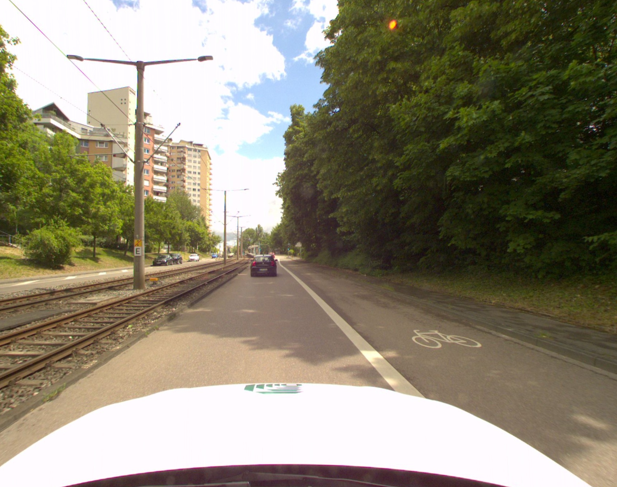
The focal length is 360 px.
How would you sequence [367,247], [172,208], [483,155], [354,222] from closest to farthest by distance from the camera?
1. [483,155]
2. [354,222]
3. [367,247]
4. [172,208]

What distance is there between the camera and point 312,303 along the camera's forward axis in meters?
10.6

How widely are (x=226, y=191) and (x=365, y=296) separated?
127ft

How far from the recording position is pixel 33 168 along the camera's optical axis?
15246 mm

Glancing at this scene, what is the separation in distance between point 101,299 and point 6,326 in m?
4.07

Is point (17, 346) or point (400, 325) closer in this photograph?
point (17, 346)

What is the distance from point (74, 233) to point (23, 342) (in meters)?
25.0

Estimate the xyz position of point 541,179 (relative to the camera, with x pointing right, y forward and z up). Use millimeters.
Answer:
(5413, 9130, 1475)

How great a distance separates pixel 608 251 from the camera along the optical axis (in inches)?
380

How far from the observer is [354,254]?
27.0m

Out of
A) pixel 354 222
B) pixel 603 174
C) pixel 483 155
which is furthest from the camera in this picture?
pixel 354 222

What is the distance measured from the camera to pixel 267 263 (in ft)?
72.1

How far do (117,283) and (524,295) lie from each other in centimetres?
1770

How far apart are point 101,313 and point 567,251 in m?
12.3

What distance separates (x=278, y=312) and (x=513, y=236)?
7.01 meters

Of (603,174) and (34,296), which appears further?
(34,296)

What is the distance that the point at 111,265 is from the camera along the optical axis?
3569 centimetres

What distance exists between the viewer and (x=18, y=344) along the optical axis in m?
5.75

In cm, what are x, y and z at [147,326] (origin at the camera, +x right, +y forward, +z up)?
(-322, 670, -164)

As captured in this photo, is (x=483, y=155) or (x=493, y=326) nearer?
(x=493, y=326)

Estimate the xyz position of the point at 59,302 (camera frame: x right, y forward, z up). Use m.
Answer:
(-7.89, 10.33, -1.84)

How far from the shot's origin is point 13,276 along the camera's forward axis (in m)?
20.5

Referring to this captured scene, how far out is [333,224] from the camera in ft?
110
